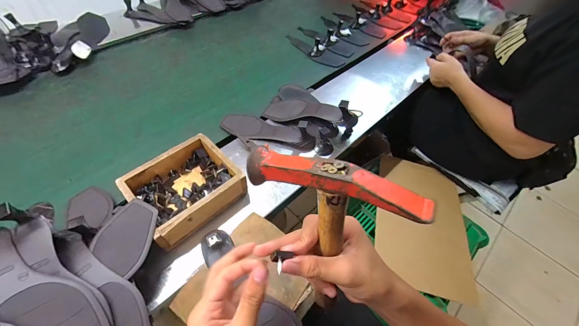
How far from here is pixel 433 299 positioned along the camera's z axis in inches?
24.28

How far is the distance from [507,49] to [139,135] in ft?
3.109

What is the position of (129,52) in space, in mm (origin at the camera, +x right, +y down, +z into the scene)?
(-505, -350, 808)

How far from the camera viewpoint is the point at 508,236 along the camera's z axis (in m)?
1.394

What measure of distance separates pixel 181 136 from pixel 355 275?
0.534m

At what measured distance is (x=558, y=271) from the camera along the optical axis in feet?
4.293

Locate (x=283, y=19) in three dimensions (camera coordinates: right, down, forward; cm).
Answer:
(-2.4, -56.7, 101.1)

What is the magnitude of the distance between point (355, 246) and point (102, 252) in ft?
1.186

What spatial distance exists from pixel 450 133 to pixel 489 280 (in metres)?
0.871

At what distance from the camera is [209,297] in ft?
0.802

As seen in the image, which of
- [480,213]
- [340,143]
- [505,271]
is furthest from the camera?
[480,213]

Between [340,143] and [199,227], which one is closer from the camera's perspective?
[199,227]

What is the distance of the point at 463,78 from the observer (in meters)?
0.672

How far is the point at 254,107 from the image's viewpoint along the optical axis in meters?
0.703

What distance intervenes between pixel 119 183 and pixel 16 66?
58.5 centimetres

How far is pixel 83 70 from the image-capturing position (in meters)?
0.746

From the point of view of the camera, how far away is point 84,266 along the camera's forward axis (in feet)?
1.153

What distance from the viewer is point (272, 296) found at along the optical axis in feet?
1.272

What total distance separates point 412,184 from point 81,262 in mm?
862

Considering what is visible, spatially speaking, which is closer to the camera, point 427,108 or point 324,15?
point 427,108

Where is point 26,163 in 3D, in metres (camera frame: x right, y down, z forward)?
(-0.575, 0.002, 0.559)

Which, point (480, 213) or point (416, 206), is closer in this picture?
point (416, 206)

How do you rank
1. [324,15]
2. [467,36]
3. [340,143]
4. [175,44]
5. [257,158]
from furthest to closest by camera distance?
[324,15] > [175,44] > [467,36] > [340,143] > [257,158]
